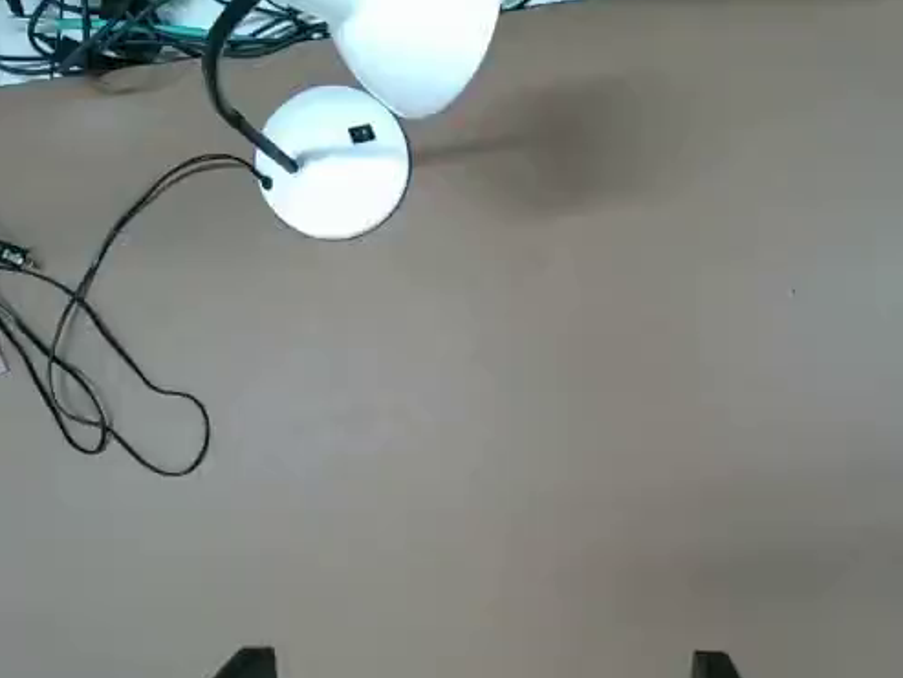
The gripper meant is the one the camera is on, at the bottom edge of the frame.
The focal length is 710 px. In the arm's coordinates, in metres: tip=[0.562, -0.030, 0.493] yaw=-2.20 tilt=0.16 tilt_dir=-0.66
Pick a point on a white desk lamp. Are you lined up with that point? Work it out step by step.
White desk lamp: pixel (411, 37)
Spot straight below the gripper: (524, 505)
Gap right in the picture ≈ -0.053 m
Gap up in the picture ≈ 0.262 m
Picture right, in the arm's axes = (cos(yaw), sin(yaw)) = (cos(-2.20), sin(-2.20)) = (-0.589, -0.808)
Picture up, in the arm's axes = (-sin(yaw), cos(yaw)) = (0.808, -0.589)
Move = gap right * picture right + gap up * picture up = -0.053 * (-0.589, -0.808) + 0.262 * (0.808, -0.589) = (0.243, -0.111) m
Target = tip + move = (0.562, -0.030) + (0.243, -0.111) = (0.805, -0.141) m
Distance to move = sqrt(0.243^2 + (-0.111)^2) = 0.267 m
Lined up (within 0.02 m)? 0.267 >= 0.02, so no
